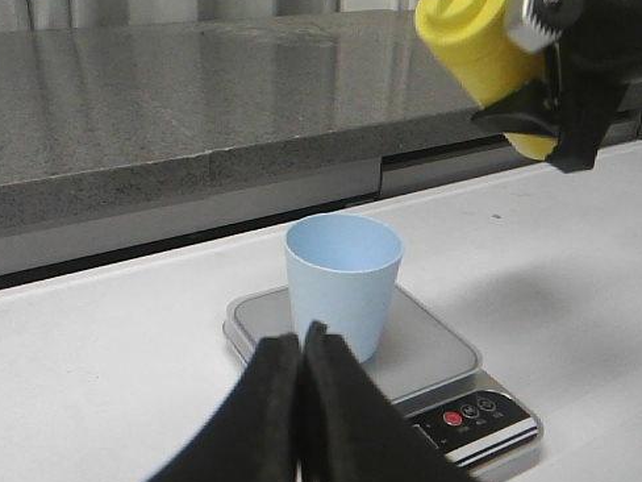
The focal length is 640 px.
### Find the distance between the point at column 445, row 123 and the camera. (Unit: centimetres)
74 cm.

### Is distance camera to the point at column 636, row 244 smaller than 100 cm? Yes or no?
Yes.

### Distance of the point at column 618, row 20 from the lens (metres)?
0.34 m.

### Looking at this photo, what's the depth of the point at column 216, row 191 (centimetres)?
63 cm.

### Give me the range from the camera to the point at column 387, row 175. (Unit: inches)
30 in.

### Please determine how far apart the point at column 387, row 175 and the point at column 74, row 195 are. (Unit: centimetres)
36 cm.

